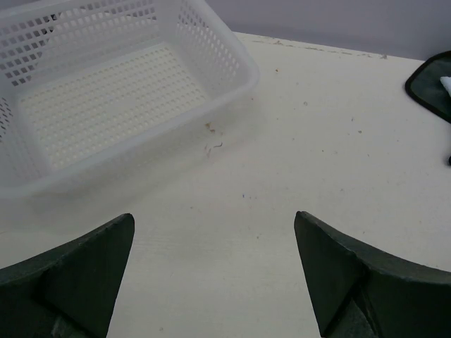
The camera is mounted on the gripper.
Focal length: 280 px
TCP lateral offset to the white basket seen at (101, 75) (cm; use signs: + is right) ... -20.6
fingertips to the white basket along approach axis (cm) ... 34.6
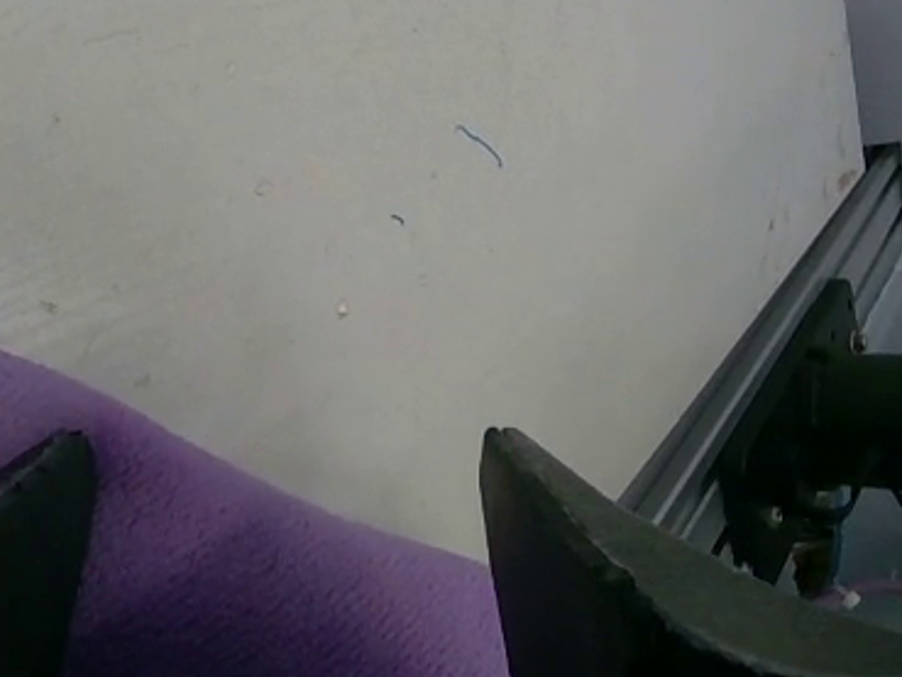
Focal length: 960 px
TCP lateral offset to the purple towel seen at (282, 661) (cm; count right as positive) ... -0.1
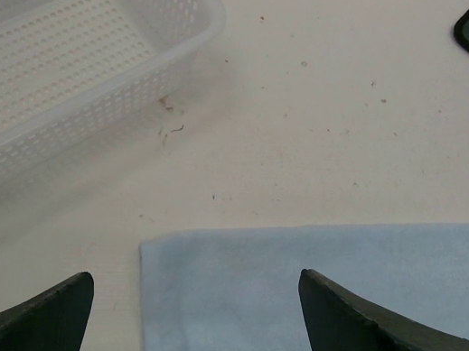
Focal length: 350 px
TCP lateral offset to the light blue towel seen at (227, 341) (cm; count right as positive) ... 1.8
